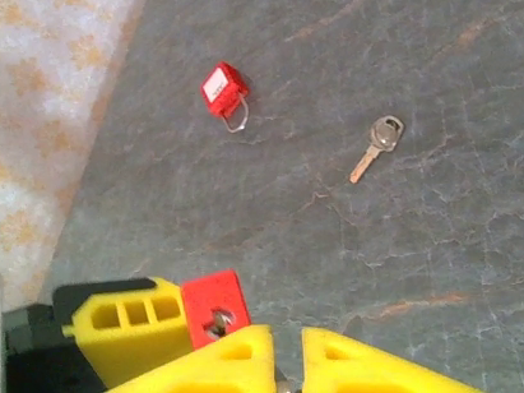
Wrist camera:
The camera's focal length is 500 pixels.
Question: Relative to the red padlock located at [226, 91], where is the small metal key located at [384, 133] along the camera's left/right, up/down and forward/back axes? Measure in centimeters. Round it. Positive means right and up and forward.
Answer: [12, -5, -12]

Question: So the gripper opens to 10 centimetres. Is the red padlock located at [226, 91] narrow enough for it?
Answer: Yes.

